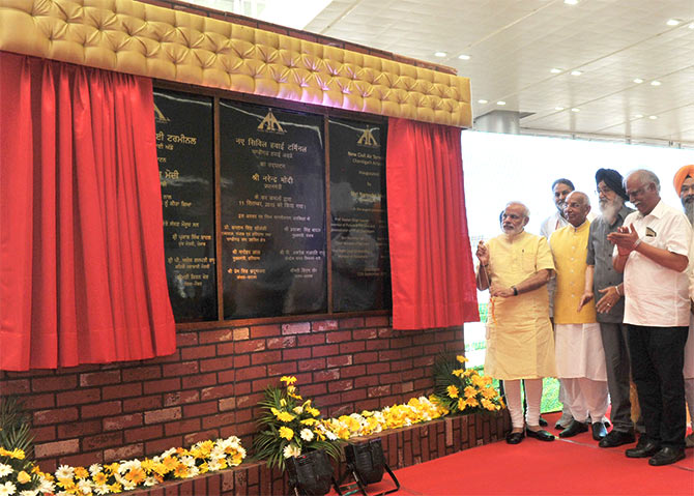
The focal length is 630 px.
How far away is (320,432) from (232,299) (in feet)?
2.98

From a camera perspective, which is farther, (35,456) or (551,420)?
(551,420)

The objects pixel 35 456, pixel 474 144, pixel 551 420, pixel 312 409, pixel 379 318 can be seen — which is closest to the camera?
pixel 35 456

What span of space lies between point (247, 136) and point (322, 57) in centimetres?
74

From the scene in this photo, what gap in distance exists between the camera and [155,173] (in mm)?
3311

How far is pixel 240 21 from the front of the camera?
3750 mm

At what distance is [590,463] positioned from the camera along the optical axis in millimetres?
3900

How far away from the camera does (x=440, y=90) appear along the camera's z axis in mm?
4570

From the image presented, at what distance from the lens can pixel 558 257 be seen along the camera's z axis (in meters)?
4.66

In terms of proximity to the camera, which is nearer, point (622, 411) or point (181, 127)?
point (181, 127)

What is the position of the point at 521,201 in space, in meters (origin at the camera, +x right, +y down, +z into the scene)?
(1.26, -0.34, 4.54)

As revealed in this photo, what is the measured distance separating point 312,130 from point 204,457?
2070 millimetres

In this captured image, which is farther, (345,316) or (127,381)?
(345,316)

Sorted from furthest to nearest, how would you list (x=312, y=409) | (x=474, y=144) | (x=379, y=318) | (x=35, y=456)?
(x=474, y=144) → (x=379, y=318) → (x=312, y=409) → (x=35, y=456)

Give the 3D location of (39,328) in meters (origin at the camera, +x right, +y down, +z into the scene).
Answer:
(-1.44, 0.38, 2.94)

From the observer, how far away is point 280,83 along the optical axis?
12.5 ft

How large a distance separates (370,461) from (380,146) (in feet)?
6.93

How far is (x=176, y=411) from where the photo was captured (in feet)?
11.2

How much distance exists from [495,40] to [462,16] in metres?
1.02

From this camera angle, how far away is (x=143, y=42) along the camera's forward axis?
328 centimetres

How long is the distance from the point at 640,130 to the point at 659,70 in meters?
4.30

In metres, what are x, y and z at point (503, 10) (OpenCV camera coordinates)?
(1.84, -2.78, 7.35)

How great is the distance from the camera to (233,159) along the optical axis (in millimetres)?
3701
